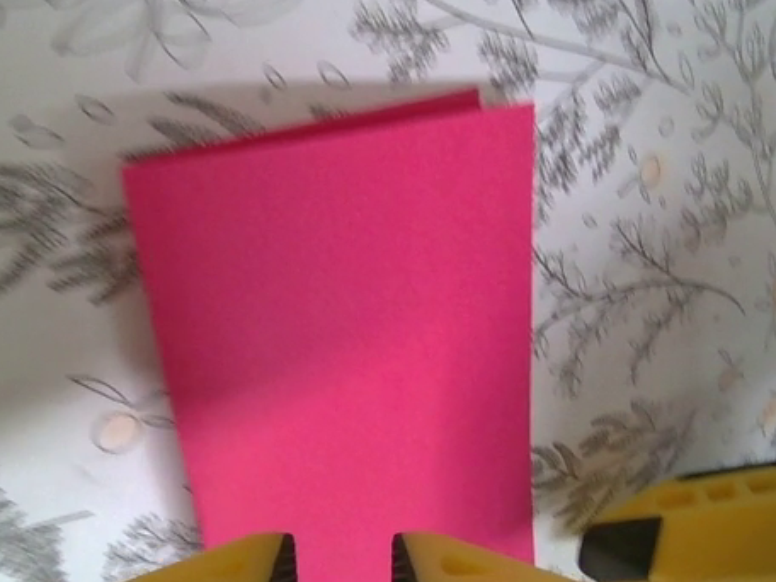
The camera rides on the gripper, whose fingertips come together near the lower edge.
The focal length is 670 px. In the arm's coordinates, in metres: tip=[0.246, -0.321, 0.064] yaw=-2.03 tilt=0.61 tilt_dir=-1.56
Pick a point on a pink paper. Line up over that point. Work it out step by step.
Pink paper: pixel (336, 273)
Spot straight below the gripper: (219, 454)
Error right in the image ≈ 0.026 m
Error up in the image ≈ 0.035 m
Image right, in the arm's axes = (cos(yaw), sin(yaw)) = (cos(-2.03), sin(-2.03)) = (-0.443, -0.896)
Image up, in the arm's axes = (-sin(yaw), cos(yaw)) = (0.896, -0.443)
Move = error right · image right + error up · image up = 0.026 · (-0.443, -0.896) + 0.035 · (0.896, -0.443) = (0.020, -0.039) m
New position = tip + move = (0.246, -0.321) + (0.020, -0.039) = (0.266, -0.360) m
Length of the move = √(0.020² + (-0.039)²) = 0.044 m
Lined up before moving (within 0.02 m)? 0.044 ≥ 0.02, so no
